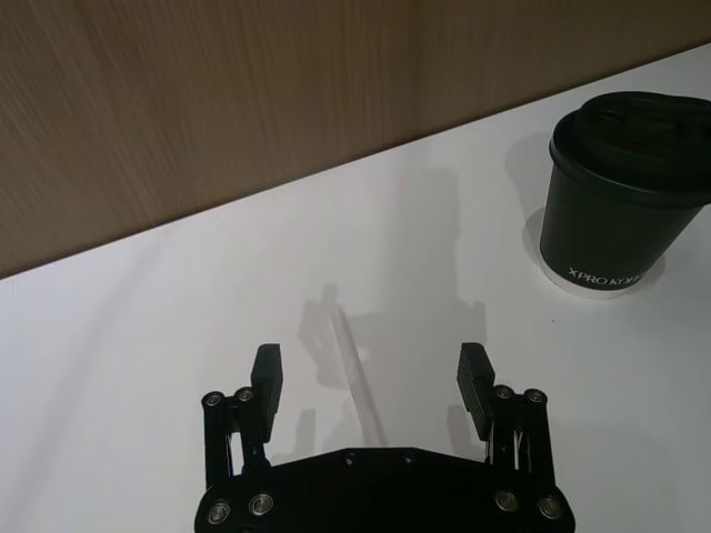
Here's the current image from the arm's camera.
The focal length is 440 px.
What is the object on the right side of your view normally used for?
It is normally used for holding a drink, such as coffee.
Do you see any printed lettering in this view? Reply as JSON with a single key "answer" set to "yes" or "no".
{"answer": "yes"}
I'd like the distance from the camera to the straw located at (x=356, y=372).
0.263 m
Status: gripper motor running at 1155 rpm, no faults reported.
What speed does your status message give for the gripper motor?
The gripper motor is running at 1155 rpm.
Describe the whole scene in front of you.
Your black two-fingered gripper is open above a white surface, with a thin, pale stick-like object lying between its fingers. A dark lidded cup stands to the right, and a brown wood-grain panel runs along the back. Soft shadows fall across the white surface.
